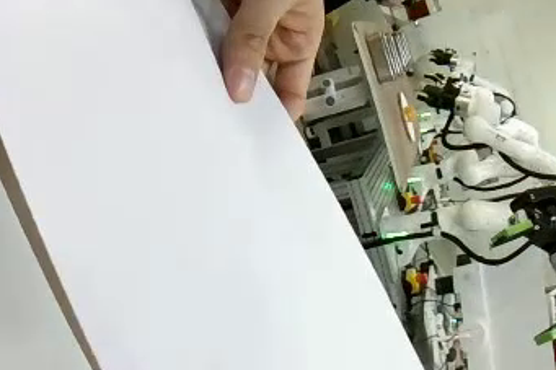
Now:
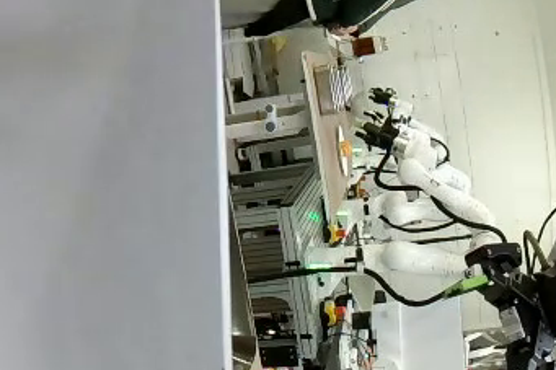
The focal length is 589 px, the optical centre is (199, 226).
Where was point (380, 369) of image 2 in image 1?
[467, 332]
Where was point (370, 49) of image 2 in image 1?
[425, 11]
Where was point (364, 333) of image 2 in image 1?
[449, 297]
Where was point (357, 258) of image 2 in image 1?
[433, 222]
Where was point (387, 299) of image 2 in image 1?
[468, 260]
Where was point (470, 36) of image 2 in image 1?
out of view
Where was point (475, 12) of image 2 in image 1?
out of view
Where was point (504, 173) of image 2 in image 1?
out of view
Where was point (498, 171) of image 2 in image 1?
out of view
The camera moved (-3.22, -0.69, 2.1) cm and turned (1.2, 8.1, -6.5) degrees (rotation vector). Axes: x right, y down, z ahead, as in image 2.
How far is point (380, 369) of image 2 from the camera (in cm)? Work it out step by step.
Match in image 1: (467, 332)
Lens distortion: too large to triangulate
Depth ≈ 220.1 cm
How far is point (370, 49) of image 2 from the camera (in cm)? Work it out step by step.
Match in image 1: (425, 11)
Lens distortion: too large to triangulate
Depth ≈ 387.4 cm
